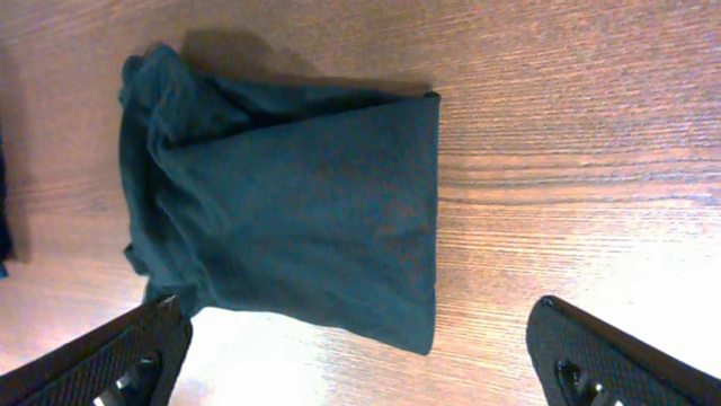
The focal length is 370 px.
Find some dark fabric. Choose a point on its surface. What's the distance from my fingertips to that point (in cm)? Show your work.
Where the fingertips would meet: at (356, 336), depth ≈ 9.5 cm
Dark fabric: at (282, 175), depth ≈ 23.8 cm
Forward = object depth - fingertip depth = 23.8 - 9.5 = 14.3 cm
Right of the fingertips ≈ -4.8 cm
Down from the fingertips ≈ -5.2 cm
Straight-line distance = sqrt(forward^2 + right^2 + down^2) = sqrt(14.3^2 + (-4.8)^2 + (-5.2)^2) = 16.0 cm
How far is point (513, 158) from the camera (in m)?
0.21
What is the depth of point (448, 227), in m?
0.23
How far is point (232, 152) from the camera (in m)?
0.24
